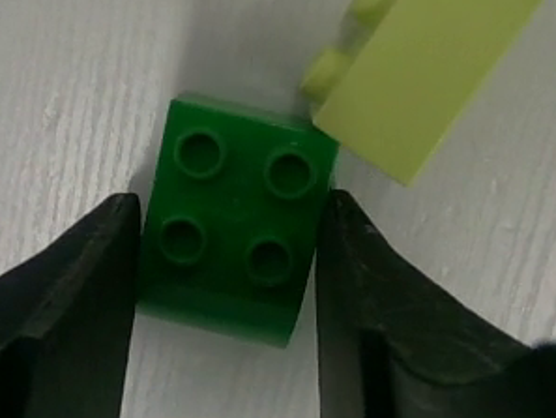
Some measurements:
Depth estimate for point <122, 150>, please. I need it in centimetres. 14.4 centimetres.
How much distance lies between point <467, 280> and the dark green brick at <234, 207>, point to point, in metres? 0.052 metres.
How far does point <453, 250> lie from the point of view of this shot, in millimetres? 150 millimetres.
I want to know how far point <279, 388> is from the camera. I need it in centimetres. 15.7 centimetres.
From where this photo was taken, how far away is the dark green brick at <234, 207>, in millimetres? 130 millimetres.
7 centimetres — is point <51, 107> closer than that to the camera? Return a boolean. False
